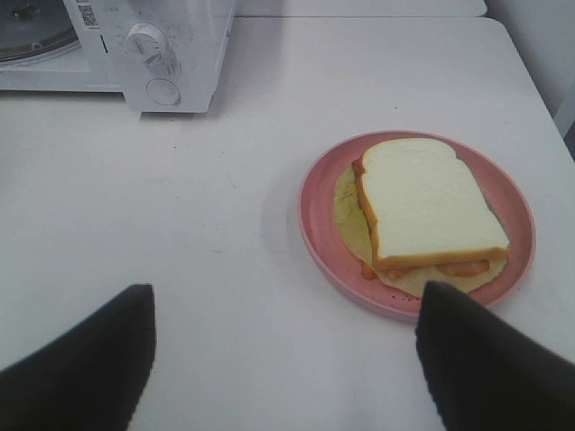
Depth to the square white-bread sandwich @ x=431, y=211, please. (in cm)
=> 38.4
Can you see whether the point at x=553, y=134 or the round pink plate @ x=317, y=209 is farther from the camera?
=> point at x=553, y=134
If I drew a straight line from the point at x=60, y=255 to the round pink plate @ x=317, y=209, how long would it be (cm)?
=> 24.3
